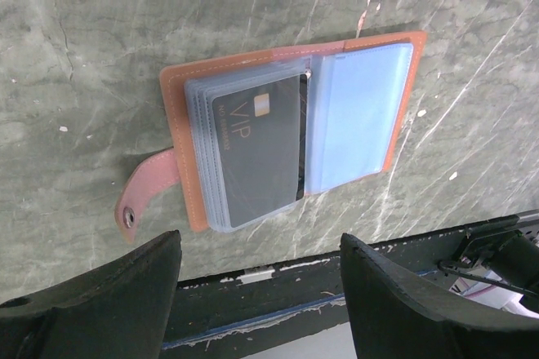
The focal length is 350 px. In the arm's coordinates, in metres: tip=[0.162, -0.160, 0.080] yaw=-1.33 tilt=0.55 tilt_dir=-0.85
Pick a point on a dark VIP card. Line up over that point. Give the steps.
Dark VIP card: pixel (260, 112)
Where the gripper would land: (212, 174)
Gap right in the image ≈ 0.029 m
Gap up in the image ≈ 0.031 m
Image right, in the arm's axes = (cos(yaw), sin(yaw)) = (cos(-1.33), sin(-1.33)) = (0.238, -0.971)
Image up, in the arm's axes = (-sin(yaw), cos(yaw)) = (0.971, 0.238)
Move = gap right × image right + gap up × image up = 0.029 × (0.238, -0.971) + 0.031 × (0.971, 0.238) = (0.037, -0.021) m
Target = tip + move = (0.162, -0.160) + (0.037, -0.021) = (0.199, -0.181) m
Length of the move = √(0.037² + (-0.021)²) = 0.043 m
Already lined up (within 0.02 m)? 0.043 ≥ 0.02, so no
